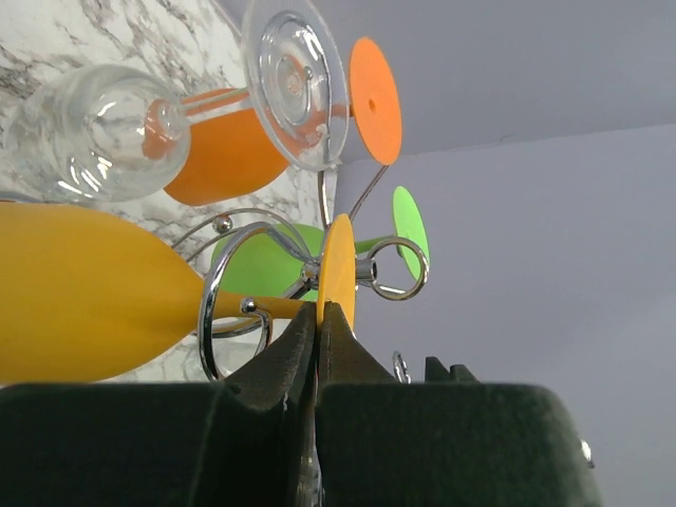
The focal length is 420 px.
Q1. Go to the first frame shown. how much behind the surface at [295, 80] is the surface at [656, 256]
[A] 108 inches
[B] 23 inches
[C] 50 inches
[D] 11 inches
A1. [B]

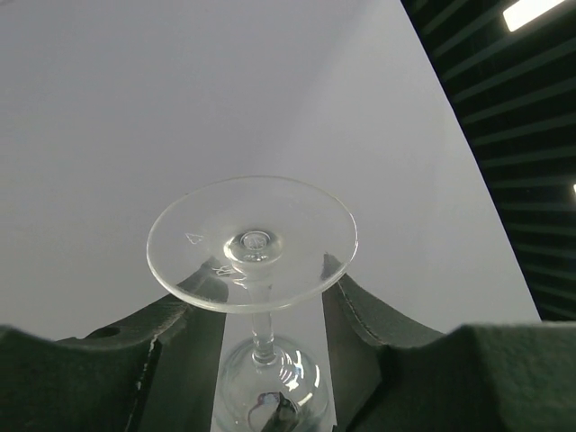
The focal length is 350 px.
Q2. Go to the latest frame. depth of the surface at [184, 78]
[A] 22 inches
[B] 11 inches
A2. [A]

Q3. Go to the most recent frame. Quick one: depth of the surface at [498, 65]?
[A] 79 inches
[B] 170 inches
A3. [A]

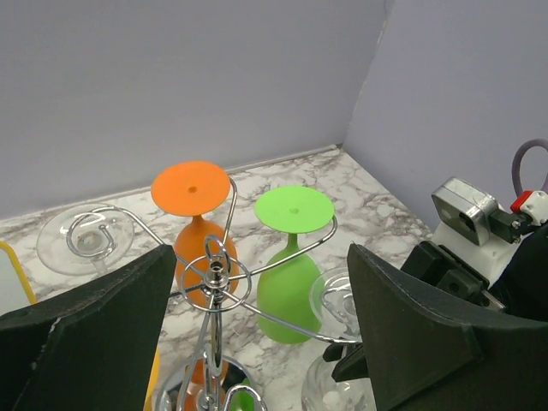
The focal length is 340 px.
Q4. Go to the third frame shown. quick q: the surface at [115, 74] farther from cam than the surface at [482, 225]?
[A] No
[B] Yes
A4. [B]

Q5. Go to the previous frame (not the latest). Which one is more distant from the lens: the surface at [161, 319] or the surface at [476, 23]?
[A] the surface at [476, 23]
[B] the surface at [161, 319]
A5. [A]

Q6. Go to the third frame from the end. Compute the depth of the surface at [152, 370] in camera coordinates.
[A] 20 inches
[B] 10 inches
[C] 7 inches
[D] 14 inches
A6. [A]

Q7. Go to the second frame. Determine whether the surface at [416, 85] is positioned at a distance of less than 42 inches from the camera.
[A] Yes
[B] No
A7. [A]

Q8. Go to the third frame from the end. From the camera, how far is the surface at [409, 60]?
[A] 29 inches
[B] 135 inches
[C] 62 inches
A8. [A]

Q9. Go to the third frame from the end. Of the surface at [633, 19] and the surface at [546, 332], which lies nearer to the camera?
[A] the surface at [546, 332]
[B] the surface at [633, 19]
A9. [B]

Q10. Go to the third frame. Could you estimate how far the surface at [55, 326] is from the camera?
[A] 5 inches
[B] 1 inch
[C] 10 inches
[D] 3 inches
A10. [D]

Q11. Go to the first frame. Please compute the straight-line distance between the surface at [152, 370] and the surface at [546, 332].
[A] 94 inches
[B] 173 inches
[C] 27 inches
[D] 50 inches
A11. [C]

